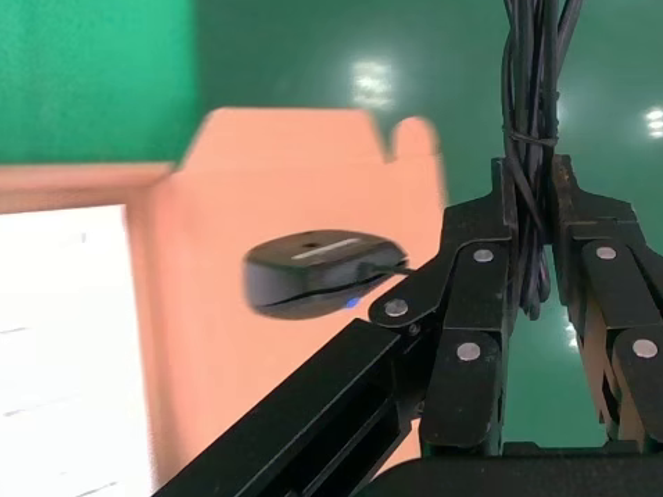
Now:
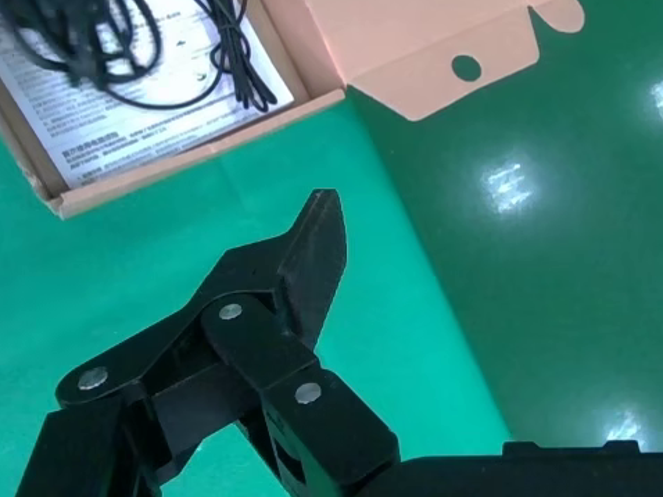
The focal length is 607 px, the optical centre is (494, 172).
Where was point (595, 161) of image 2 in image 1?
out of view
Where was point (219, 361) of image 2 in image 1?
on the gripper
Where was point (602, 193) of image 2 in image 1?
out of view
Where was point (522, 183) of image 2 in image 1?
out of view
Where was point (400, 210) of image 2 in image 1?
out of view
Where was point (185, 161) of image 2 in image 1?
out of view
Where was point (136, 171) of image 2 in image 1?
out of view
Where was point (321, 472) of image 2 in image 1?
on the gripper
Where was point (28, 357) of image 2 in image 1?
out of view
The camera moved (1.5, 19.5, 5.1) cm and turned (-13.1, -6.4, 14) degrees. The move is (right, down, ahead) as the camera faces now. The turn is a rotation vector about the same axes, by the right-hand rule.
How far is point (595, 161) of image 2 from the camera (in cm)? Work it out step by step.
In image 1: out of view, so can't triangulate
Depth ≈ 62.4 cm
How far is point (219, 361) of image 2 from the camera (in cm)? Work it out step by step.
In image 1: it moves with the camera, so can't triangulate
Depth ≈ 9.6 cm
